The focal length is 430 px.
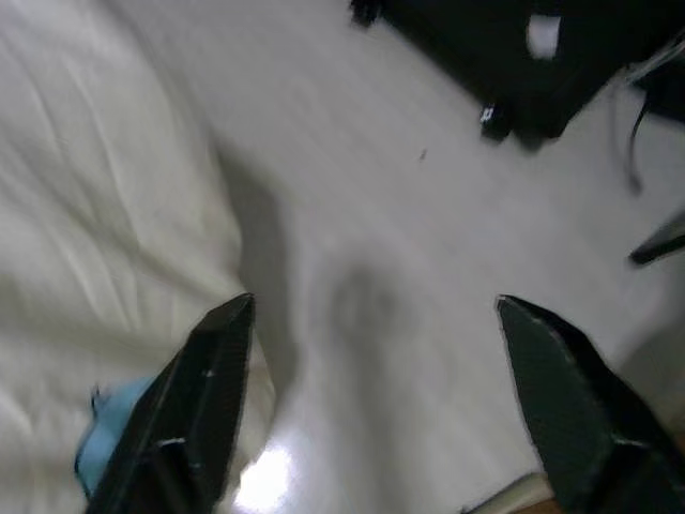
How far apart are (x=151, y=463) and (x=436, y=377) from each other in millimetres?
567

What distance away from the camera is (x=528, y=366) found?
0.323ft

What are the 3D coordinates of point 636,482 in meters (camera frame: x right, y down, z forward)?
(0.046, 0.036, 0.068)

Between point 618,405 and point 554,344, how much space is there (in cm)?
1.7

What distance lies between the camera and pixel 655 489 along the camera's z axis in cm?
6.8

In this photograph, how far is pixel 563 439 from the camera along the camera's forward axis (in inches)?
3.21

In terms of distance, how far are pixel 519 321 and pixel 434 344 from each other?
520 mm

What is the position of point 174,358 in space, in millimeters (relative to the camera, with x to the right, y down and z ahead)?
(-32, 21, 82)

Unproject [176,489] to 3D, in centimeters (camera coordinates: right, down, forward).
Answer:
(-2.8, 4.0, 7.3)

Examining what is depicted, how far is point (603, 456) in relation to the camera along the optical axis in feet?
0.226

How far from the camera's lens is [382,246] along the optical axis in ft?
2.111

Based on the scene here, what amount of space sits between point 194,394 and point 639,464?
72mm

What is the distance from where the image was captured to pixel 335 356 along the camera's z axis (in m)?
0.592

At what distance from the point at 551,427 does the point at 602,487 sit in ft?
0.046

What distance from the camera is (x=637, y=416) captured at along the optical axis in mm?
71

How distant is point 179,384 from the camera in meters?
0.076

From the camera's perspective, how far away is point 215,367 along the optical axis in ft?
0.271

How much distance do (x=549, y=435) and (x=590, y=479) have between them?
14 millimetres
